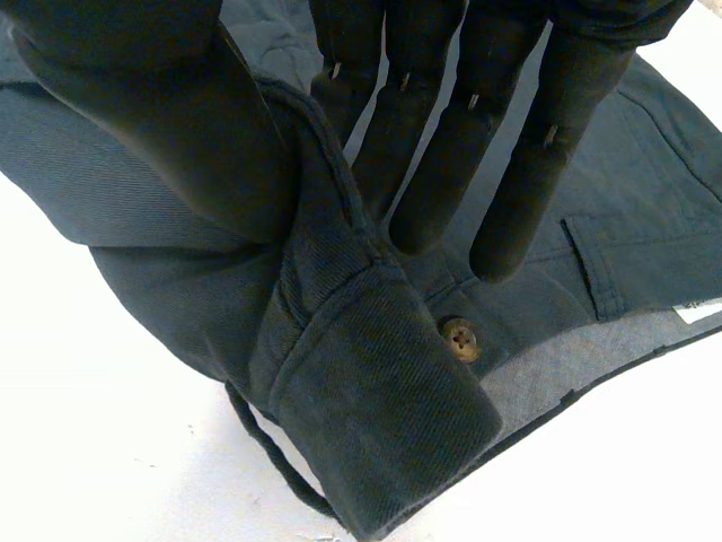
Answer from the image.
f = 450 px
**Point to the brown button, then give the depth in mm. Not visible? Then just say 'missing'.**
459,337, 181 mm

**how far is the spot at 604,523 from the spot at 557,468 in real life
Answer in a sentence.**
I get 29 mm.

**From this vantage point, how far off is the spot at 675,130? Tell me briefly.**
About 303 mm from the camera.

